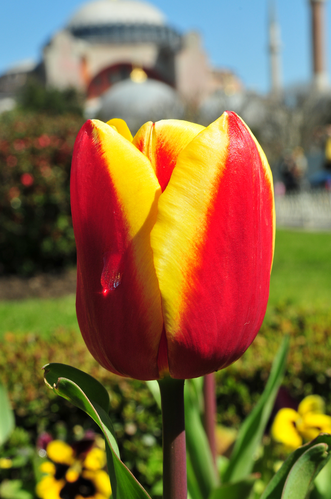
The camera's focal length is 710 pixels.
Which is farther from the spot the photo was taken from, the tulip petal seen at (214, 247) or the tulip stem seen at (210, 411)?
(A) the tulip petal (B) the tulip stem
(B)
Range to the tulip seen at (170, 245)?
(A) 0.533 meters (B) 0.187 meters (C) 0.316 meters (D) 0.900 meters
(B)
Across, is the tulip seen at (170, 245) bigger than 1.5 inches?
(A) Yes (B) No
(A)
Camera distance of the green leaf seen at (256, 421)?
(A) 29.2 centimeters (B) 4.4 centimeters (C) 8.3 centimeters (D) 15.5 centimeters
(A)
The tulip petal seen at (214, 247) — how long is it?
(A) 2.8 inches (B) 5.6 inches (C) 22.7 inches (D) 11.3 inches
(A)
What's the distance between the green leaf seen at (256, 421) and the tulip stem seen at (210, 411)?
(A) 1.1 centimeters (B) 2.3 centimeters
(B)
